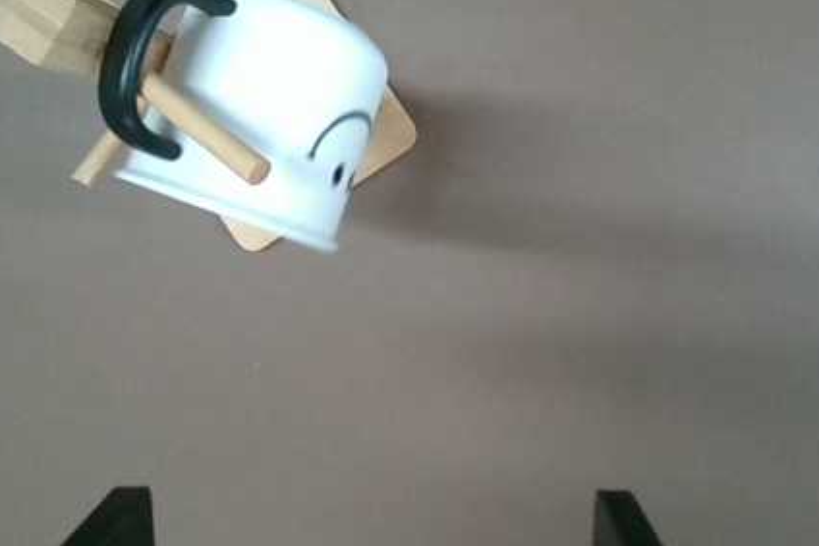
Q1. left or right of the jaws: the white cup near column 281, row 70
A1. Left.

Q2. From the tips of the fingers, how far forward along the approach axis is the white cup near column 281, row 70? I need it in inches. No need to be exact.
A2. Approximately 5 in.

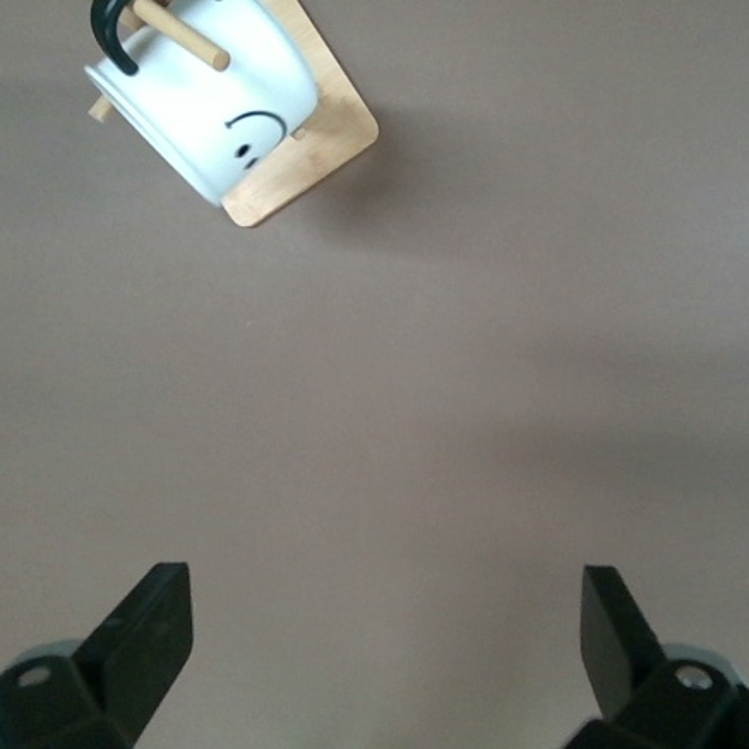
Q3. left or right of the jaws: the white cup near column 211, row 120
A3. Left.

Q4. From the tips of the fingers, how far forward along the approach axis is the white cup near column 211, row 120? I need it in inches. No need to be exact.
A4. Approximately 7 in.

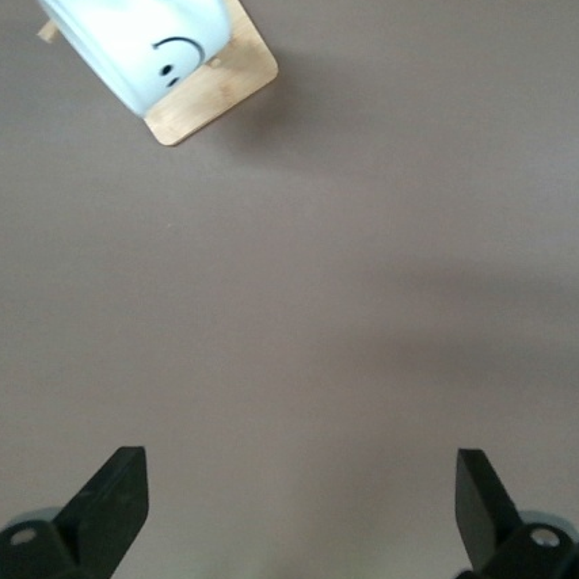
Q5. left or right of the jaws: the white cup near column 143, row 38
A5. Left.

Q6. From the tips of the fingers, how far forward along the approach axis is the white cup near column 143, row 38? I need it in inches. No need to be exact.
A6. Approximately 7 in.

